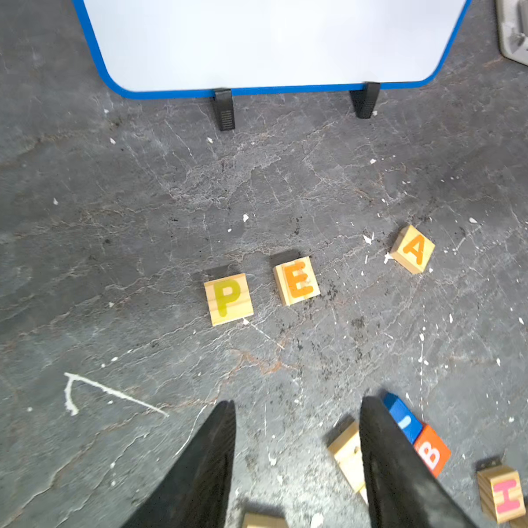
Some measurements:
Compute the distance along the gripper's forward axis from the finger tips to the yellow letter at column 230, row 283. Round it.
approx. 5 inches
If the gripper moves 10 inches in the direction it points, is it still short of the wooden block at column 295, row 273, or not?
no
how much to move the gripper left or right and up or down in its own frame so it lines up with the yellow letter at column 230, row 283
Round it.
2 inches left; 1 inch down
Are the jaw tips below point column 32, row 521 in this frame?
no
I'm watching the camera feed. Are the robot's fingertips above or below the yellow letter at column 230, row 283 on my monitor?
below
